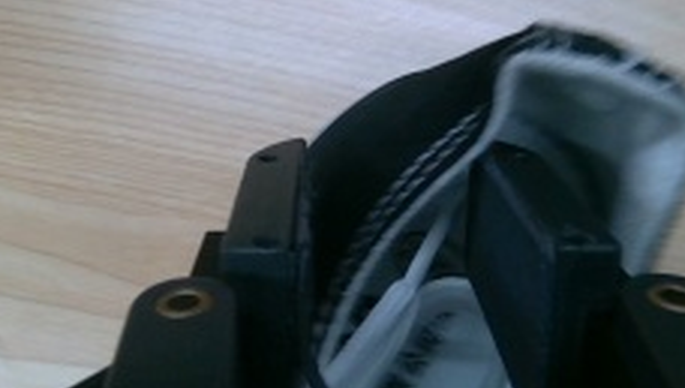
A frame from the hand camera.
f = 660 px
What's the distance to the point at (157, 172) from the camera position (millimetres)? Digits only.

165

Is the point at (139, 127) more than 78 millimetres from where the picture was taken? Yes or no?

Yes

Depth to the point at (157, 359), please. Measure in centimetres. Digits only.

6.3

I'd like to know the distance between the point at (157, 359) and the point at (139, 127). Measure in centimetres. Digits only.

11.4

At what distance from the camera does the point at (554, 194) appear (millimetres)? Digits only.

83

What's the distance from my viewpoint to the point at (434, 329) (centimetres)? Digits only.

11.2

